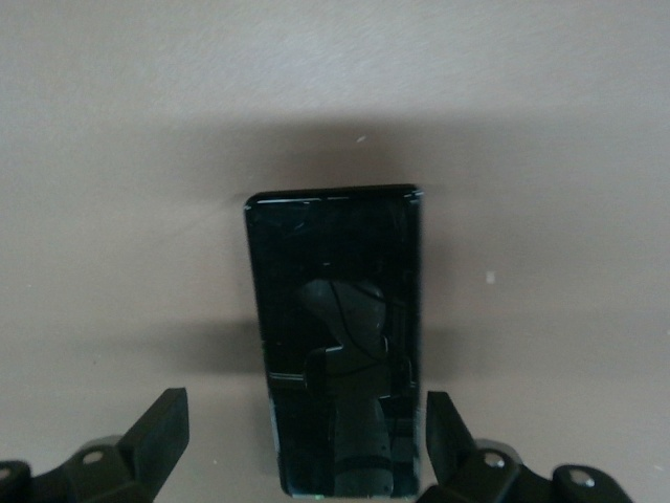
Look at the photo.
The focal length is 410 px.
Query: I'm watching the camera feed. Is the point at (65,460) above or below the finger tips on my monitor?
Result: Below
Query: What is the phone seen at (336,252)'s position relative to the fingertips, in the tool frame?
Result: Right 10 mm, up 61 mm, back 2 mm
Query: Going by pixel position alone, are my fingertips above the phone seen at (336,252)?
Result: No
